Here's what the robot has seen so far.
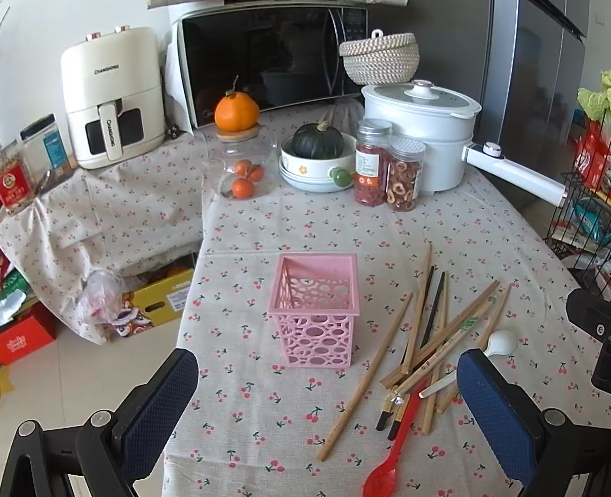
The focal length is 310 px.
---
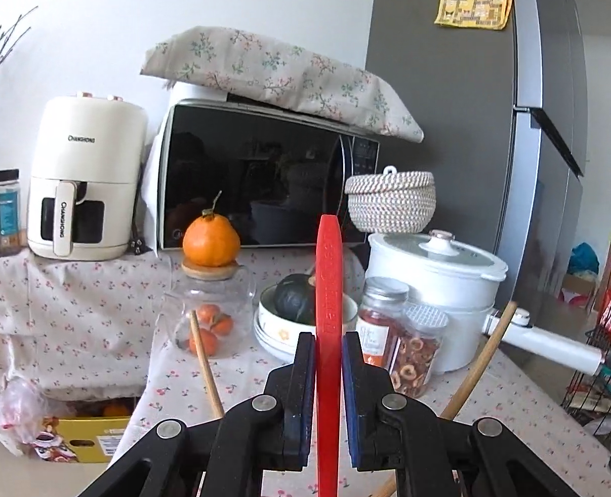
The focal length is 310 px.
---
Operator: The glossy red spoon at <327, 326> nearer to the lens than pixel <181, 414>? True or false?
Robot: True.
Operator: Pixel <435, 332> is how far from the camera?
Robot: 33.9 cm.
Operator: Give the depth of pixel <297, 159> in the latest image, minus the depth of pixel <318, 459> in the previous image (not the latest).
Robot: 34.5 cm.
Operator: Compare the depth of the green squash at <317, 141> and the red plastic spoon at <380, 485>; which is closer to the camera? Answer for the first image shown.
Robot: The red plastic spoon.
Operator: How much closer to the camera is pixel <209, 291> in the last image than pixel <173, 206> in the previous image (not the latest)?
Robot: 26.3 cm.
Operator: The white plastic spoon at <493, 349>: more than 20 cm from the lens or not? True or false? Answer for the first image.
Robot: True.
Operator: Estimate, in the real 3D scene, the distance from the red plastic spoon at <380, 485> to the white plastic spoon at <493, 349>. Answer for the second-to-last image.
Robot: 19.8 cm.
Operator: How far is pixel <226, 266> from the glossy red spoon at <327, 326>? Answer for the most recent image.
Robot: 33.6 cm.
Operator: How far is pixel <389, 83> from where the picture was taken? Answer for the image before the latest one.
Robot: 57.9 cm.
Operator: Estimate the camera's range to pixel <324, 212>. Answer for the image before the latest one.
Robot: 53.2 cm.
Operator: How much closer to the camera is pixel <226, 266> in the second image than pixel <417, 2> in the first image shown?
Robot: 19.9 cm.
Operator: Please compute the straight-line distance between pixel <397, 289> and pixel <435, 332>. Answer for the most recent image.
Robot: 7.1 cm.
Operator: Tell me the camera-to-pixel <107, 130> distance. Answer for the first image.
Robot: 47.6 cm.
